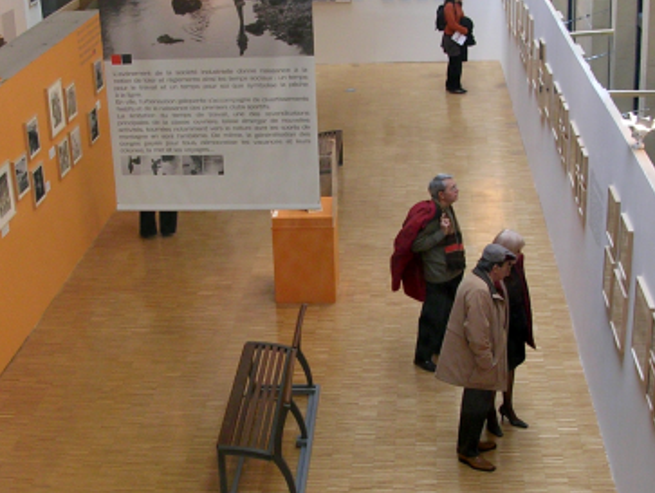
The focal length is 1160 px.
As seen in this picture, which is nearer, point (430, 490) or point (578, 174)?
point (430, 490)

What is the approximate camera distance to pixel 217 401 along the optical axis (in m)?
9.35

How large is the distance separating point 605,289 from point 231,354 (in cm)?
343

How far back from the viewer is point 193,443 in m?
8.74

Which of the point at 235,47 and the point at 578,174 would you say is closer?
the point at 235,47

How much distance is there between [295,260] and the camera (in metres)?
10.9

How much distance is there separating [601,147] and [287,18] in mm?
3209

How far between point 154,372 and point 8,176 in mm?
2201

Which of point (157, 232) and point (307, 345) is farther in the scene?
point (157, 232)

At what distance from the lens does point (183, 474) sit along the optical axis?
832cm

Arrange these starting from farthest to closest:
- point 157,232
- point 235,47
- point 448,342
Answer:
1. point 157,232
2. point 448,342
3. point 235,47

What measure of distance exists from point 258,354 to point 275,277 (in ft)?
6.93

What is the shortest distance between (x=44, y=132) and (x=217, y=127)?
5.04 meters

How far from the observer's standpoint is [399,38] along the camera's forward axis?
850 inches

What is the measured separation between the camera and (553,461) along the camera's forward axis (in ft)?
27.1

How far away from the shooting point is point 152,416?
30.0 ft

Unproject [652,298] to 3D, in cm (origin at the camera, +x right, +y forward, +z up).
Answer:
(181, 654, -29)

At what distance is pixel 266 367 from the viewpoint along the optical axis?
858 centimetres

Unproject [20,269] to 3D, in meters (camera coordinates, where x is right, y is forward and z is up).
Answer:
(-2.80, 10.50, -0.21)

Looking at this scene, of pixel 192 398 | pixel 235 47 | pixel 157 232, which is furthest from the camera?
pixel 157 232

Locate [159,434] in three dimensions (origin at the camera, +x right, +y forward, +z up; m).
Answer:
(-1.29, 8.87, -1.45)

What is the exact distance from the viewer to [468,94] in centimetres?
1867

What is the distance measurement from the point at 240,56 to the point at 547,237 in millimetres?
6427
